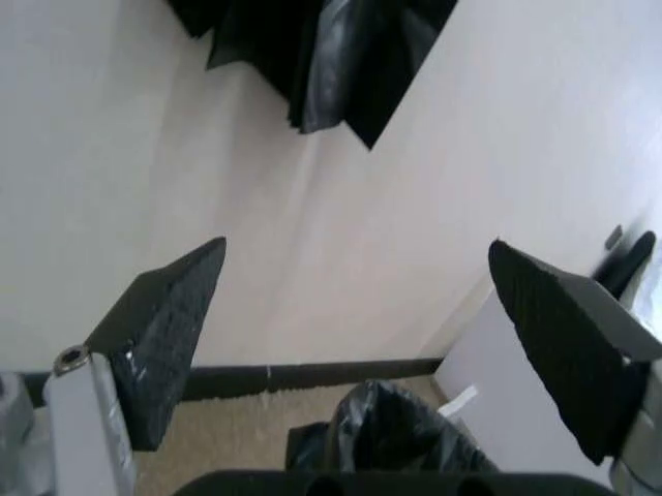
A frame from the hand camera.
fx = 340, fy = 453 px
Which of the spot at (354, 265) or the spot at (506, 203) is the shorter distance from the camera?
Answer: spot at (354, 265)
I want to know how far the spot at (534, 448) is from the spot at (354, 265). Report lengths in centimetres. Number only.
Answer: 65.2
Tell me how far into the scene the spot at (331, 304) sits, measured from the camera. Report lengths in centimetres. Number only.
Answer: 62.9
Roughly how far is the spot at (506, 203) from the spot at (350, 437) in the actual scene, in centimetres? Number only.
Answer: 69.2
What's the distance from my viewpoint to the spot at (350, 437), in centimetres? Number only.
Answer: 28.0
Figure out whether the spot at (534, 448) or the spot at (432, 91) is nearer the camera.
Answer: spot at (432, 91)
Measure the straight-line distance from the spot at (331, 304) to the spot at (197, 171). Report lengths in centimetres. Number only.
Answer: 33.4
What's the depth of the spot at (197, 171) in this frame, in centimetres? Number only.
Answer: 36.5
